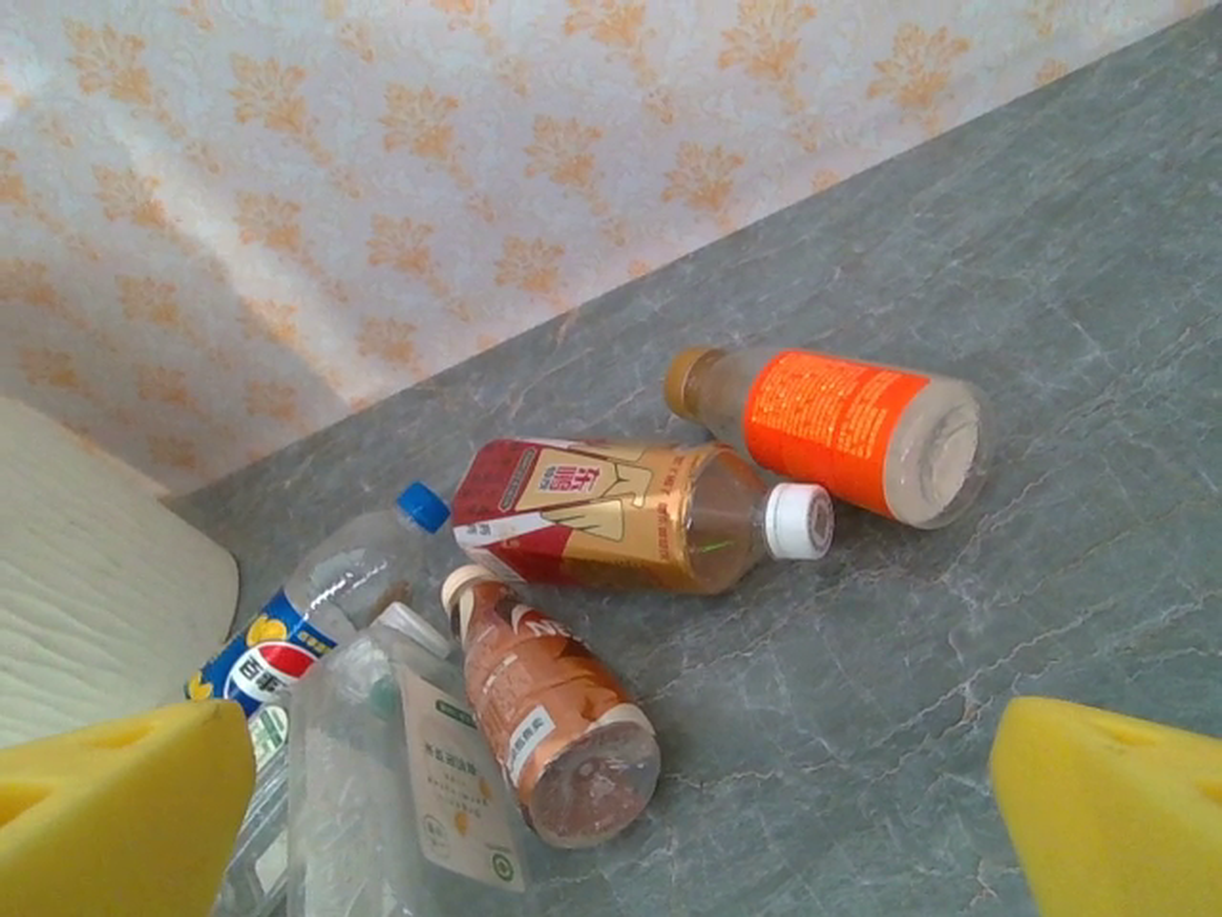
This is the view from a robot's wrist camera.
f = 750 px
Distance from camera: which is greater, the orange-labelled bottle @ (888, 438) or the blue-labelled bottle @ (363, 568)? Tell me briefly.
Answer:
The blue-labelled bottle is the more distant one.
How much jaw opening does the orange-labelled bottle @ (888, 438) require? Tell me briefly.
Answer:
Probably around 52 millimeters.
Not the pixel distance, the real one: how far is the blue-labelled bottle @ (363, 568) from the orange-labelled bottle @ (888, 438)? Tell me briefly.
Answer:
approx 298 millimeters
